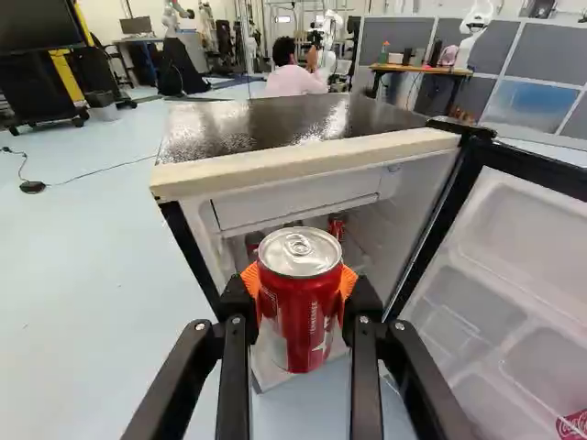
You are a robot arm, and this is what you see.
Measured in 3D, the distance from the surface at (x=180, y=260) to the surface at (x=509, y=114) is 13.0 feet.
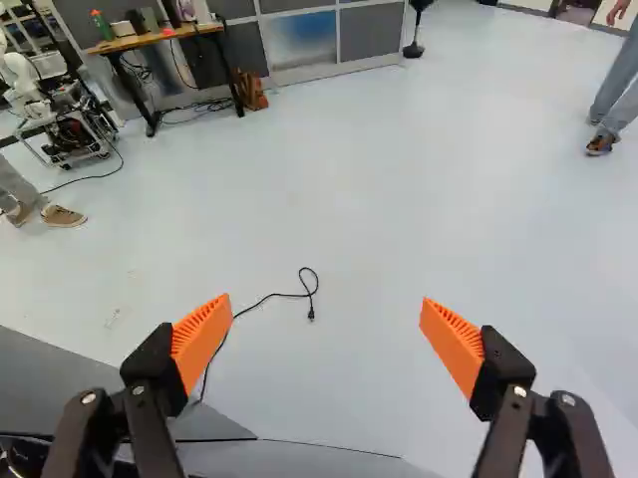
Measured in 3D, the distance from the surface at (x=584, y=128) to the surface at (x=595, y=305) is 5.9 feet.
